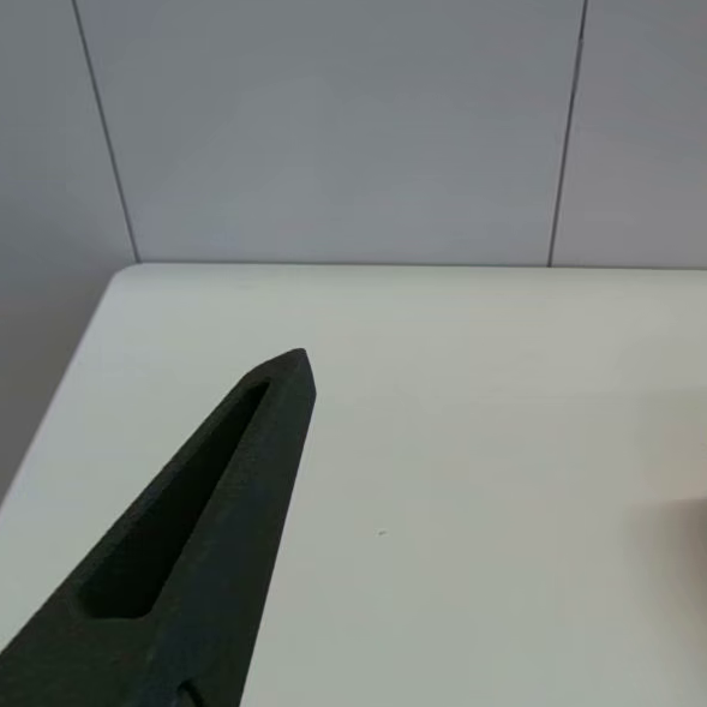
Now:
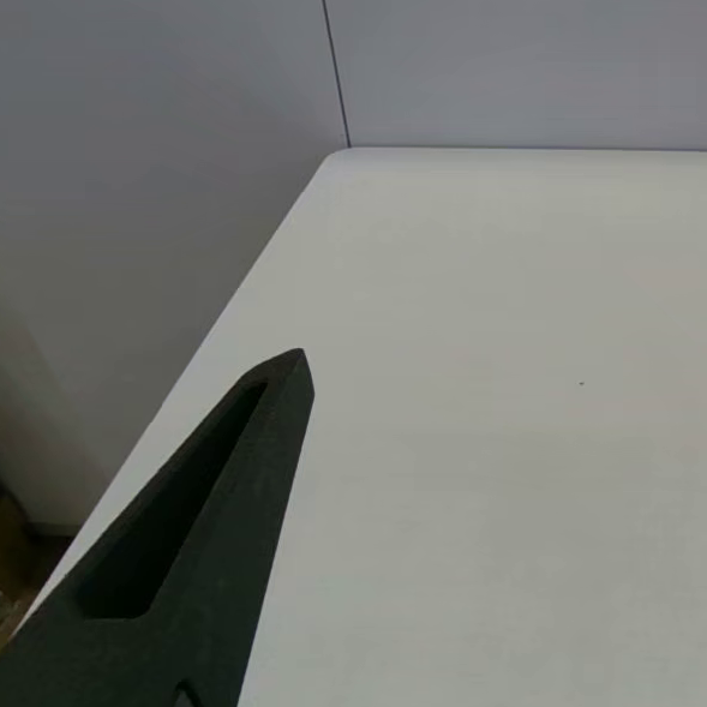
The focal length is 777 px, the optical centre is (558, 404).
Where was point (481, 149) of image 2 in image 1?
[276, 264]
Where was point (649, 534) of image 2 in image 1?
[441, 680]
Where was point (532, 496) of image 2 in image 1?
[338, 653]
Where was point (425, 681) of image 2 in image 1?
out of view
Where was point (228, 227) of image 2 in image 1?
[2, 332]
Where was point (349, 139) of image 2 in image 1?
[137, 253]
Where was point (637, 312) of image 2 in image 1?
[428, 449]
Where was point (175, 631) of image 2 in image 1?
on the gripper
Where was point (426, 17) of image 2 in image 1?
[214, 147]
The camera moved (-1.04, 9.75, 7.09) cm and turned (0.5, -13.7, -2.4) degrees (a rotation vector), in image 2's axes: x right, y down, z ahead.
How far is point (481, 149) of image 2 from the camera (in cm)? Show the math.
Match in image 1: (276, 264)
Lens distortion: small
Without the rotation = (276, 264) rotated by (-0.5, 13.7, 2.4) degrees = (479, 271)
Parallax in y = 271 - 149 = 122 px
Pixels from centre = 271 - 404 = -133 px
Depth = (focal length * move down - pixels from centre * move ahead) / parallax = (777 * 9.75 - (-133) * 7.09) / 122 = (7575.75 - (-942.97)) / 122 = 8518.72 / 122 = 69.8 cm
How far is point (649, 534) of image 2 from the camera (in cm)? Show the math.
Match in image 1: (441, 680)
Lens distortion: small
Without the rotation = (441, 680) rotated by (-0.5, 13.7, 2.4) degrees = (616, 684)
Parallax in y = 684 - 534 = 150 px
Pixels from centre = 684 - 404 = 280 px
Depth = (focal length * move down - pixels from centre * move ahead) / parallax = (777 * 9.75 - 280 * 7.09) / 150 = (7575.75 - 1985.2) / 150 = 5590.55 / 150 = 37.3 cm
